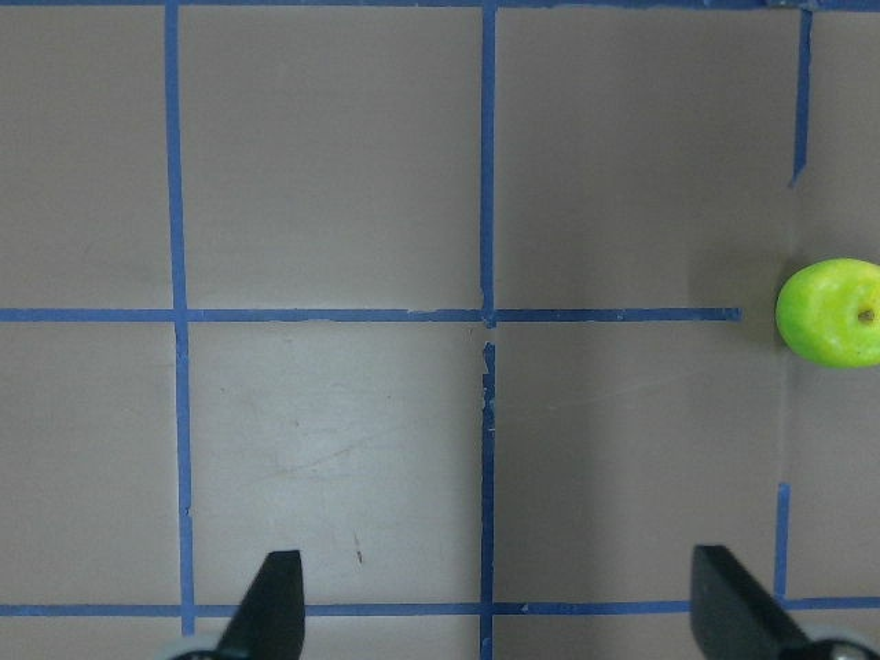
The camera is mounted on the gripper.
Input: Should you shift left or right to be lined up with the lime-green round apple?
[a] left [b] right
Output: b
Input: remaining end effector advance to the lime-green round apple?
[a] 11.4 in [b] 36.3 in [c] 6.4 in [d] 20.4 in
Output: a
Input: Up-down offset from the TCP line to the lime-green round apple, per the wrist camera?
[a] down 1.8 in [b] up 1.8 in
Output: b
